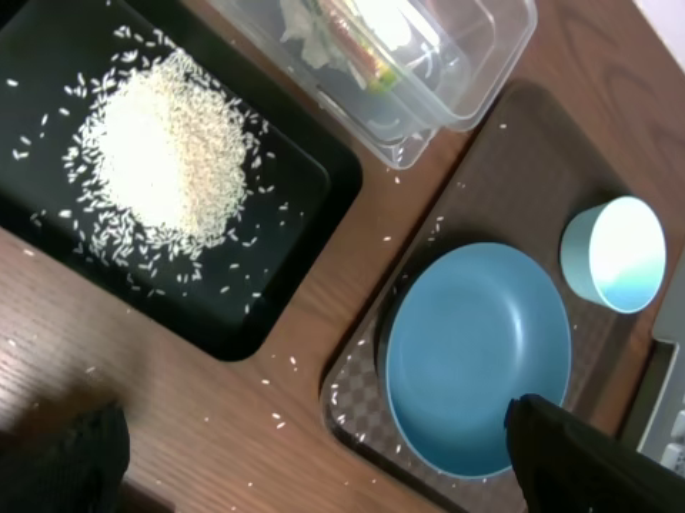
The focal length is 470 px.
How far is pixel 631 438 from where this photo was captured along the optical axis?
1.779 feet

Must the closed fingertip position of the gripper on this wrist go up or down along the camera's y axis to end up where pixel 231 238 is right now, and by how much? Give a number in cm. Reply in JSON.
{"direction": "up", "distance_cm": 4.8}

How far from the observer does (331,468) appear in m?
0.400

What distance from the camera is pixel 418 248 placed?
437 mm

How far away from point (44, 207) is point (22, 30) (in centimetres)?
12.0

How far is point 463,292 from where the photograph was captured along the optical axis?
45.2 centimetres

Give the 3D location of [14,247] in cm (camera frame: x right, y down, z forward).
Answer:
(-21.8, -0.6, 29.3)

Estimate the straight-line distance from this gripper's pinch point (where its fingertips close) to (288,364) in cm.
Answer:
29.6

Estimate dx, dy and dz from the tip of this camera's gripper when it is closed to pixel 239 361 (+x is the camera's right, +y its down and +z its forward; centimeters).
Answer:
(-7.4, 4.8, 26.3)

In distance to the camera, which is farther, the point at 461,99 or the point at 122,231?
the point at 461,99

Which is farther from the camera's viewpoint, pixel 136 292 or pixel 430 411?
pixel 430 411

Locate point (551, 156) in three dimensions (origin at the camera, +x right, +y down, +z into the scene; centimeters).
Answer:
(22.6, -10.9, 51.4)

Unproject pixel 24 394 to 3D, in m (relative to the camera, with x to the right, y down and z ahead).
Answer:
(-0.215, 0.093, 0.299)

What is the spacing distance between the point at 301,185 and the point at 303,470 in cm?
24.0

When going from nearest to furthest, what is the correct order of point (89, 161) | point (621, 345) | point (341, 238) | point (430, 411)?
point (89, 161)
point (341, 238)
point (430, 411)
point (621, 345)

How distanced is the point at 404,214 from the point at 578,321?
253 millimetres

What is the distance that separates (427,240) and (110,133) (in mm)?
283

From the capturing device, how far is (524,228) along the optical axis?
49.7 centimetres

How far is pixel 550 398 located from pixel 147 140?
0.425m

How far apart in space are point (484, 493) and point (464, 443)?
7.7 centimetres

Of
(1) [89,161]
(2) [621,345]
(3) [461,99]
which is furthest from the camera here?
(2) [621,345]

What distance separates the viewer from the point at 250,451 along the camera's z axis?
369 millimetres

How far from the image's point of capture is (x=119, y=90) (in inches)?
12.73

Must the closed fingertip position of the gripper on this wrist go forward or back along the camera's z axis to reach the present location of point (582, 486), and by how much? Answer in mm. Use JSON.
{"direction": "back", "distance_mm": 20}

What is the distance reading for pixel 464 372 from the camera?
45.5cm

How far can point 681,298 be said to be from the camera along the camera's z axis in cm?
58.4

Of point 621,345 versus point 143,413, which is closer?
point 143,413
